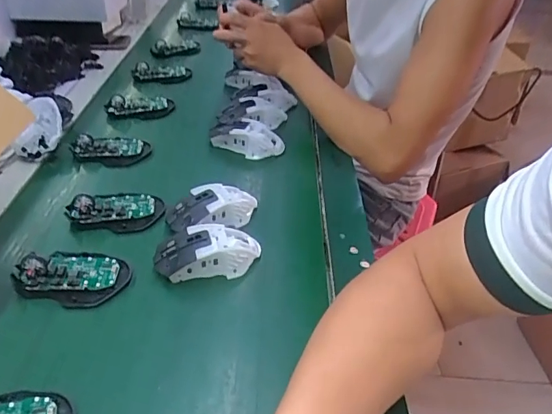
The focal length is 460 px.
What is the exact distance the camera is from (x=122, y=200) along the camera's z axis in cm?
57.4

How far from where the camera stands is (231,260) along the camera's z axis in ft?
1.61

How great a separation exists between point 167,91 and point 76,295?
0.51 m

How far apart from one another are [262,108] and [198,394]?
485mm

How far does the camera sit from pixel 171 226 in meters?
0.53

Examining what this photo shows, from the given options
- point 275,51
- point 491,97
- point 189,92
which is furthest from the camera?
point 491,97

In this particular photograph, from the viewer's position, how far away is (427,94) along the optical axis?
0.64 meters

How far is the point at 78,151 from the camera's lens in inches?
25.93

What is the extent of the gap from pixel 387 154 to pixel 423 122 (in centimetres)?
6.4

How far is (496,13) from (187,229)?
1.659ft

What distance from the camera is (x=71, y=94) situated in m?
0.83

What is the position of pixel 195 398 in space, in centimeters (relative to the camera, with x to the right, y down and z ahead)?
(-6.7, 16.0, 38.2)

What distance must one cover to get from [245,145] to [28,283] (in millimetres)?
346

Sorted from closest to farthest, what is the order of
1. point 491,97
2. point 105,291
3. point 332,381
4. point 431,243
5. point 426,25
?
point 332,381 → point 431,243 → point 105,291 → point 426,25 → point 491,97

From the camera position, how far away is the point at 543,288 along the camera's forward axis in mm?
304

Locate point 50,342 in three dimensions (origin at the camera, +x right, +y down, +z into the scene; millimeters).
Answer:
(-231, 139, 456)

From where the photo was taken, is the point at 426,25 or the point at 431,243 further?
the point at 426,25

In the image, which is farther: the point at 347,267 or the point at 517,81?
the point at 517,81

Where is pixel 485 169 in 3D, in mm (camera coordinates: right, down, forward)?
(734, -131, 1672)

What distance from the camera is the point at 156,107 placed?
0.79 meters

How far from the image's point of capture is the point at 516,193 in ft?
1.04

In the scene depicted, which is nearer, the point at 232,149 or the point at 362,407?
the point at 362,407

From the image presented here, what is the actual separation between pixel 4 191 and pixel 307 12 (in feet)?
2.04
